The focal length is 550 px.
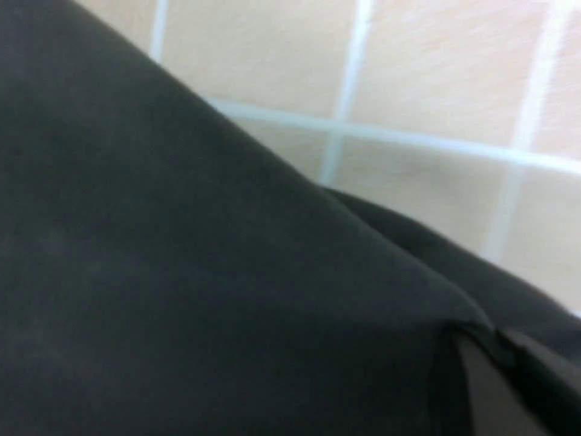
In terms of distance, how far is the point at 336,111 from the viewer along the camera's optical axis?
13.5 cm

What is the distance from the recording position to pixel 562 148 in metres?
0.141

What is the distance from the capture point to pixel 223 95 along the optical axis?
0.135m

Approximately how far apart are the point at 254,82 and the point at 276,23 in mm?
14

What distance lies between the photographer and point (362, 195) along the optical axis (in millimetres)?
141

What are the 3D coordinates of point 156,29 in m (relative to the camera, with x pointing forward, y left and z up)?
(0.131, 0.032, 0.045)

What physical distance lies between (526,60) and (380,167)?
0.043 metres

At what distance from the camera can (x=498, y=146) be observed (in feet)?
0.457

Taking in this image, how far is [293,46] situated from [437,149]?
4.4cm

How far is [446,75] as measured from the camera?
0.447 ft

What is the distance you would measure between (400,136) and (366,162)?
10mm

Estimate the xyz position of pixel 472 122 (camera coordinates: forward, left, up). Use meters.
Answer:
(0.138, -0.045, 0.024)

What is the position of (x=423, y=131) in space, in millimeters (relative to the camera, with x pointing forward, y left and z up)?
(138, -33, 22)

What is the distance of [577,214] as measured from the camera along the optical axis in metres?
0.144

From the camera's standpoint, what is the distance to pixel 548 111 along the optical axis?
0.139 m

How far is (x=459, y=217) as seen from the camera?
143mm

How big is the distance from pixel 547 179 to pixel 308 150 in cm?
6.1
